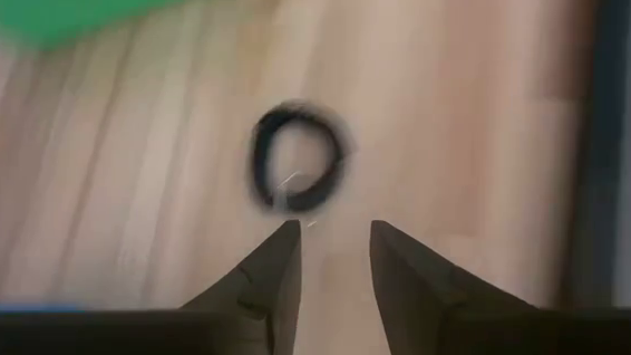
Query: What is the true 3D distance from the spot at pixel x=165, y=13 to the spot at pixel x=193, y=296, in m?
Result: 0.136 m
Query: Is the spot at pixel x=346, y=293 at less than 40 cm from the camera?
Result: Yes
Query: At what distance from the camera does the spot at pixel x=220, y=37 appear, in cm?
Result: 17.5 cm
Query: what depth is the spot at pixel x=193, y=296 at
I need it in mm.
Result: 161 mm
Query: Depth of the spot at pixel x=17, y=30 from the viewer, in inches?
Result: 6.4 in
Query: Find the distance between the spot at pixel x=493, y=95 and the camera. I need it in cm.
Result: 18.2 cm
